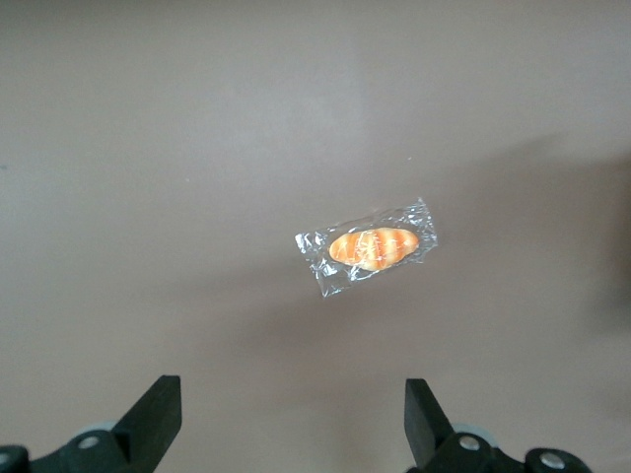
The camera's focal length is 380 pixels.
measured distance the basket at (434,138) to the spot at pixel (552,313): Not in the image.
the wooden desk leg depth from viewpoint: Not in frame.
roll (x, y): (370,249)
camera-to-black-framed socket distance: Not in this picture.
